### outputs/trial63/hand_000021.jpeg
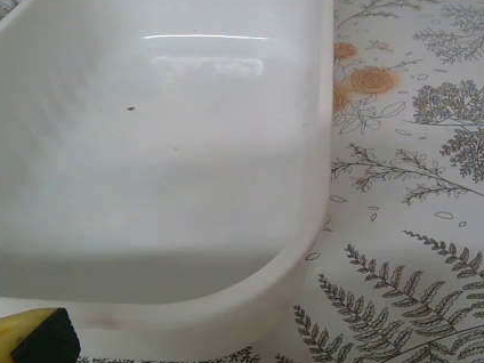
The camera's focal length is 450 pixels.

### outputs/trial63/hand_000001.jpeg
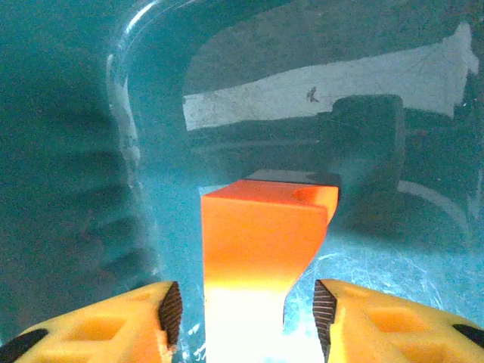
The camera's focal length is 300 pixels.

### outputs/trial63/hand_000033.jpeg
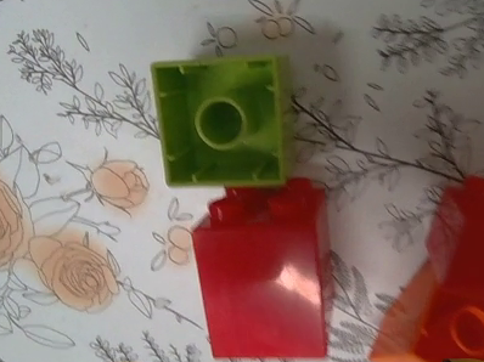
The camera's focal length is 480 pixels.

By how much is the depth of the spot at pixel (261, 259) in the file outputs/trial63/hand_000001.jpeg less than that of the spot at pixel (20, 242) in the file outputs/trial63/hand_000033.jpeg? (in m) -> 0.087 metres
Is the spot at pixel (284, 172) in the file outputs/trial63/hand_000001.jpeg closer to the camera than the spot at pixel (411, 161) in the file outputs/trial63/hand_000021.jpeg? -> Yes
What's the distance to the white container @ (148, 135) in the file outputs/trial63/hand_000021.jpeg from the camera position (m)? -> Approx. 0.258 metres
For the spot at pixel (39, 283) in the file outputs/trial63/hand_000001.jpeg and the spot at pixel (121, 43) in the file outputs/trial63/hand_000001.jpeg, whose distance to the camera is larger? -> The spot at pixel (121, 43) in the file outputs/trial63/hand_000001.jpeg
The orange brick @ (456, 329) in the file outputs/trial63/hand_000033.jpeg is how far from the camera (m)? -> Approx. 0.120 metres
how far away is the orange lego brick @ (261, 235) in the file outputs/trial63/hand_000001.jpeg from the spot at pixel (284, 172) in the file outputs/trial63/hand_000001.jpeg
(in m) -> Approx. 0.038 metres
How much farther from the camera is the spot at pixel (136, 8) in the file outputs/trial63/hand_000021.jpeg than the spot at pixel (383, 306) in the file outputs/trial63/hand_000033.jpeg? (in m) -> 0.153 metres
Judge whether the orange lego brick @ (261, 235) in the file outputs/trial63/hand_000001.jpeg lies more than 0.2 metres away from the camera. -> No
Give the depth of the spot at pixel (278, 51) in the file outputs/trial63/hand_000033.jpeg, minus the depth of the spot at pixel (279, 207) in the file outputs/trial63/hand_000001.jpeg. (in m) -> 0.054 metres
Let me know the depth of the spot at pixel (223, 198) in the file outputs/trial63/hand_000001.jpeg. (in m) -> Approx. 0.087 metres
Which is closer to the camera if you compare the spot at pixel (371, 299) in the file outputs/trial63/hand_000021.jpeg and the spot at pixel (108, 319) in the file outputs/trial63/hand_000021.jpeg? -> The spot at pixel (108, 319) in the file outputs/trial63/hand_000021.jpeg
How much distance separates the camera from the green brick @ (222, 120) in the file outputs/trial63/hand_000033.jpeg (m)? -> Approx. 0.127 metres
